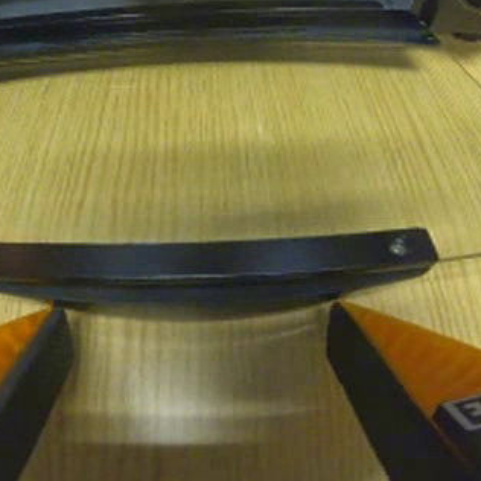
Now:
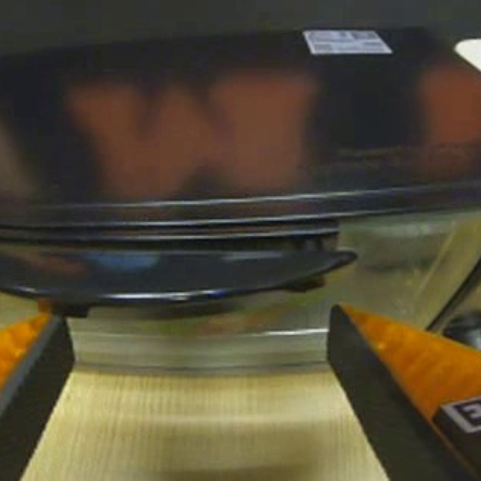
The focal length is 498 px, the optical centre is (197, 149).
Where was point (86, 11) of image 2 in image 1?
out of view
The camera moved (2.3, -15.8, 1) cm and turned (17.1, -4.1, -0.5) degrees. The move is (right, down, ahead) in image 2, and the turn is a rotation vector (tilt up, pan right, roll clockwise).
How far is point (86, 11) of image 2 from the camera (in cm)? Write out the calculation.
In image 1: out of view, so can't triangulate
Depth by eye ≈ 56.4 cm
